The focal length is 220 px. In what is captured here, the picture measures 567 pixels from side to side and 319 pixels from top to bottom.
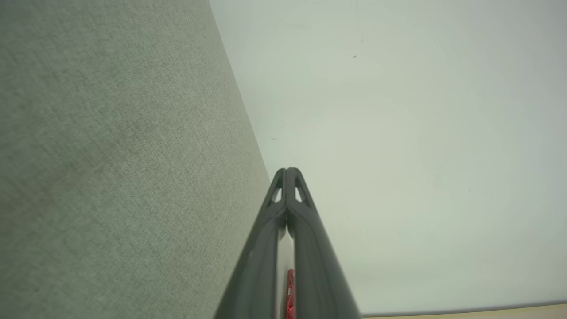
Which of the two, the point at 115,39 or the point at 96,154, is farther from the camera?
the point at 115,39

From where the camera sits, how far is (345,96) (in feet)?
1.873

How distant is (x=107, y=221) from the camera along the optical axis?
0.467ft

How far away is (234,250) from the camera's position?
31.9cm

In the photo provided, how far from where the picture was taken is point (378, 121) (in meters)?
0.567

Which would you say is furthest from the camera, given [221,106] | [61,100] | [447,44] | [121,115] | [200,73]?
[447,44]

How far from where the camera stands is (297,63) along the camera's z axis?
537 millimetres

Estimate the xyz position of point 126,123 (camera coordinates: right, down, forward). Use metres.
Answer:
(-0.124, -0.036, 0.165)

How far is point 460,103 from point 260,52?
1.641 ft

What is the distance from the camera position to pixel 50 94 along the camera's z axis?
0.117 meters

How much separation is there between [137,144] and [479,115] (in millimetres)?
700

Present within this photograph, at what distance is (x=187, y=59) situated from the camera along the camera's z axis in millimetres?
279

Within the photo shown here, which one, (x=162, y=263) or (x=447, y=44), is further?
(x=447, y=44)

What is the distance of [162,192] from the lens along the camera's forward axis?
0.193 meters

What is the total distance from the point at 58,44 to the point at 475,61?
673 millimetres

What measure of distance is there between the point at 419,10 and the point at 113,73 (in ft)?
1.859

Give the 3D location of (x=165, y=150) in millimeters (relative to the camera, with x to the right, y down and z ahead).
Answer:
(-114, -17, 204)
